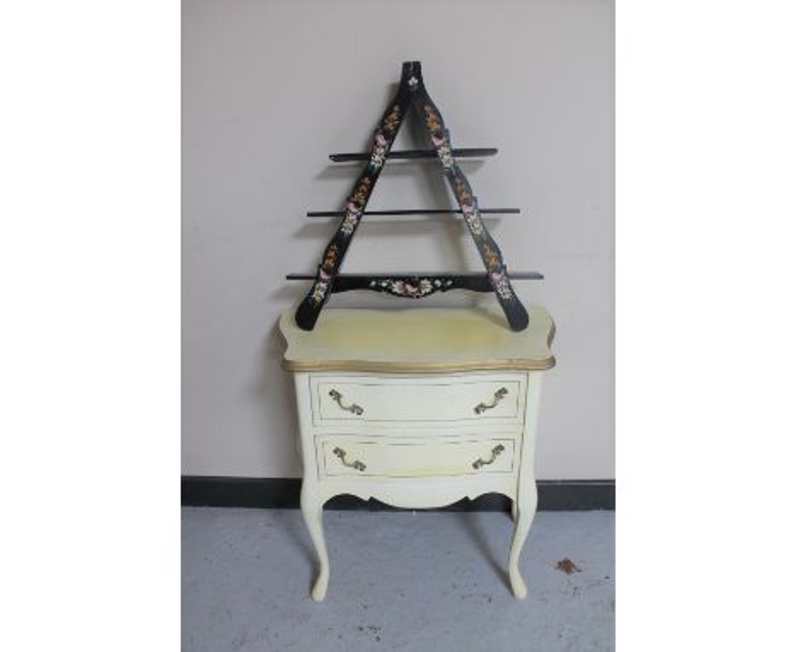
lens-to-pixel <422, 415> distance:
1.4 metres
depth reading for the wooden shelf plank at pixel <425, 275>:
1.5 metres
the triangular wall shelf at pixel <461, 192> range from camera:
1.5 metres
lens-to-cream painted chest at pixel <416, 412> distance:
1.4 metres
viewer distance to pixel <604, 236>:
1.7 metres
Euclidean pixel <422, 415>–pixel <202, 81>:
1.0 metres
